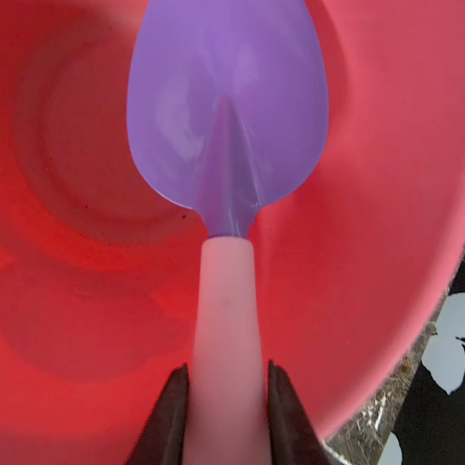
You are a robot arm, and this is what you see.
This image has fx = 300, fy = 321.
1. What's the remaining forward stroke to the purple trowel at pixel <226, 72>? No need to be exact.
6 cm
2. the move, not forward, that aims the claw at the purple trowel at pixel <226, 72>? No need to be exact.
right by 0 cm and up by 8 cm
